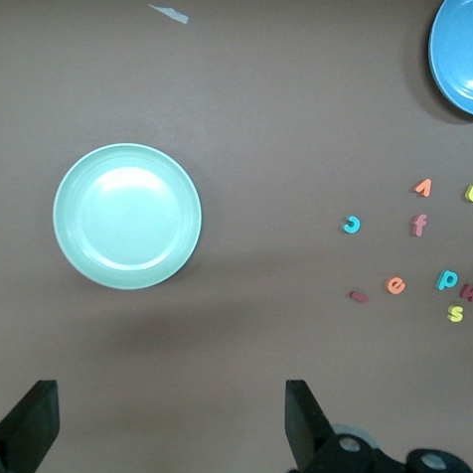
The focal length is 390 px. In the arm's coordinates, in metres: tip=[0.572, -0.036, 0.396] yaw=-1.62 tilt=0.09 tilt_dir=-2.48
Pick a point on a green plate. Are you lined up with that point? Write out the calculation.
Green plate: at (128, 216)
Spot straight below the gripper: (172, 244)
Error right in the picture ≈ -0.061 m
Error up in the picture ≈ 0.041 m
Picture right, in the arm's axes = (cos(yaw), sin(yaw)) = (cos(-1.62), sin(-1.62)) = (-0.049, -0.999)
Picture up, in the arm's axes = (-sin(yaw), cos(yaw)) = (0.999, -0.049)
Move = error right × picture right + error up × picture up = -0.061 × (-0.049, -0.999) + 0.041 × (0.999, -0.049) = (0.044, 0.059) m
Goal = tip + move = (0.572, -0.036) + (0.044, 0.059) = (0.616, 0.023) m
Length of the move = √(0.044² + 0.059²) = 0.074 m
Lined up (within 0.02 m)? 0.074 ≥ 0.02, so no
